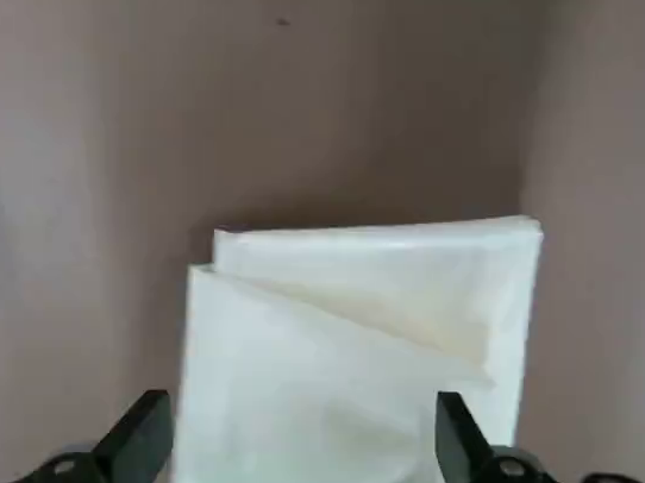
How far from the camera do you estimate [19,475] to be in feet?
0.88

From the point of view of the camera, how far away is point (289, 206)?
9.88 inches

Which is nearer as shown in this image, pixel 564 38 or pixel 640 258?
pixel 564 38

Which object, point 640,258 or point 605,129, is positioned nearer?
point 605,129

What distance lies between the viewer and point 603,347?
326 mm

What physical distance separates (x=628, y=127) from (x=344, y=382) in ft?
0.76

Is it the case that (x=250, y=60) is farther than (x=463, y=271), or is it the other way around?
(x=250, y=60)

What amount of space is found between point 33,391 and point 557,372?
0.34 metres

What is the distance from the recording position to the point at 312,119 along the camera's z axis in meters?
0.24

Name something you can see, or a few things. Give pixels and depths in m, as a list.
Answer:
- tablecloth (352,351): 0.207 m

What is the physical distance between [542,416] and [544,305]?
94 millimetres

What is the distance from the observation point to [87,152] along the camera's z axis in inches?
8.78

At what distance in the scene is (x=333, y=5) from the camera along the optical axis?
22.5 cm

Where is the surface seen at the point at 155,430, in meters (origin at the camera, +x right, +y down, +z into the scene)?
(-0.048, 0.054, 0.131)

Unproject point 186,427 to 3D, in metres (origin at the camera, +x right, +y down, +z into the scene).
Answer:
(-0.060, 0.082, 0.201)

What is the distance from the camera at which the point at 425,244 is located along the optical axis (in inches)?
7.71

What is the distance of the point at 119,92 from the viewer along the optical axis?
0.715ft

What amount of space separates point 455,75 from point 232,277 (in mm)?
160
